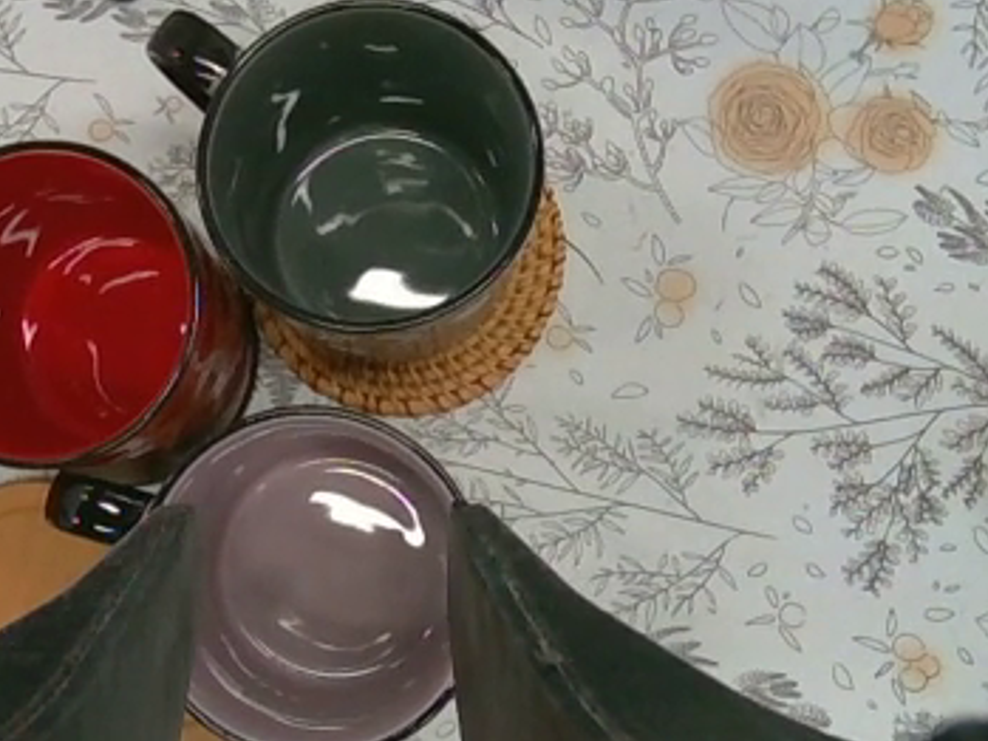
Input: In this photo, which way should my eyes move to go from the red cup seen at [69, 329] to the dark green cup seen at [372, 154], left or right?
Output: right
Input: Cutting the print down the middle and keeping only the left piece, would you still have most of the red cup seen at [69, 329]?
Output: yes
